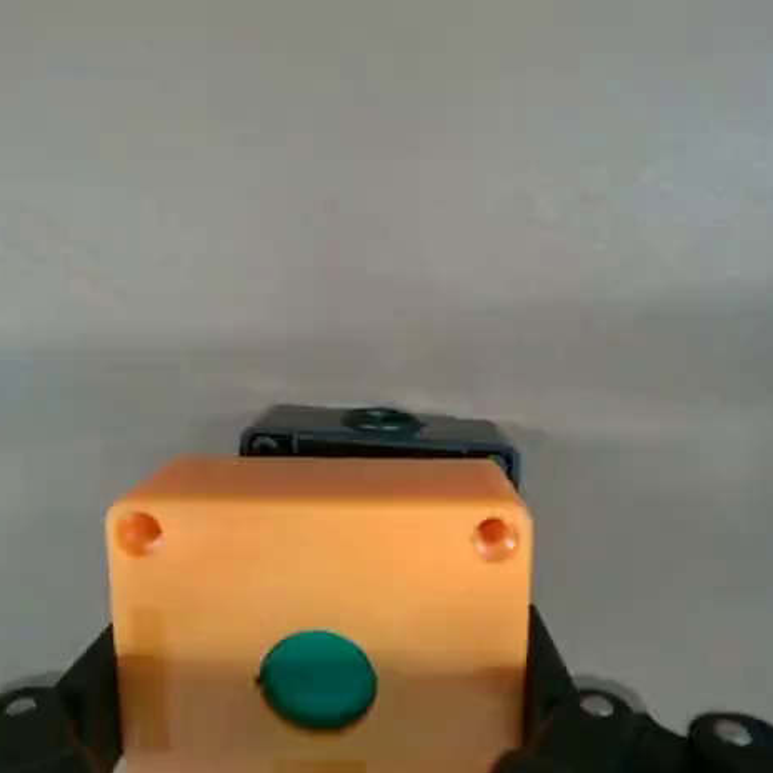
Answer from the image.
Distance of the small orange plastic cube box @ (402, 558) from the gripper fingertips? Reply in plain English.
From the fingertips, the distance to the small orange plastic cube box @ (402, 558) comes to 52 mm.

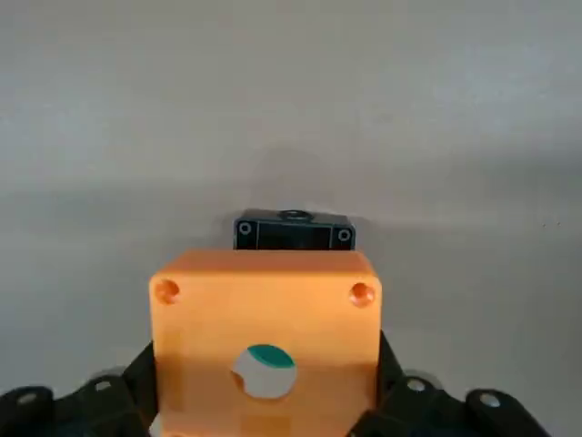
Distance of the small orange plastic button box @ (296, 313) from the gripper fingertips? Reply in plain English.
From the fingertips, the distance to the small orange plastic button box @ (296, 313) comes to 48 mm.

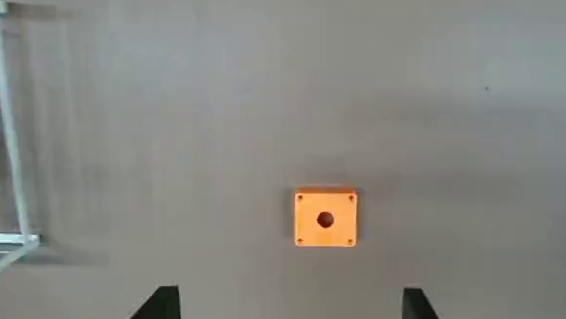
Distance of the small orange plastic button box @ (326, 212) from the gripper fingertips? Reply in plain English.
From the fingertips, the distance to the small orange plastic button box @ (326, 212) comes to 328 mm.

